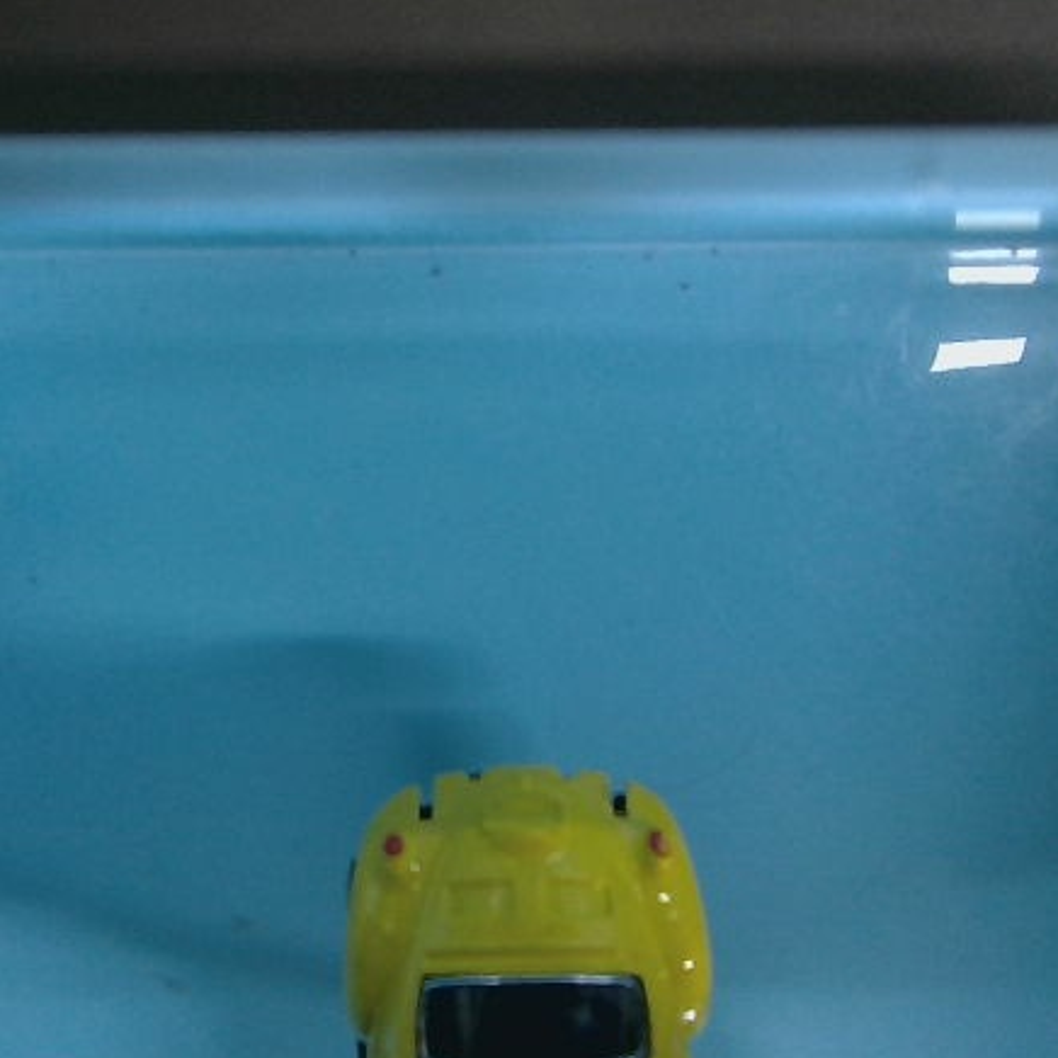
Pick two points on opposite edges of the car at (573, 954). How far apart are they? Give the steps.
Real size ≈ 4.4 cm
Edge pixels: (348, 954), (709, 954)
Size in pixels = 709 − 348 = 361 px
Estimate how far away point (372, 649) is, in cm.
18.1
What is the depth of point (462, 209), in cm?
15.9
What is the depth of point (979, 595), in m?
0.179
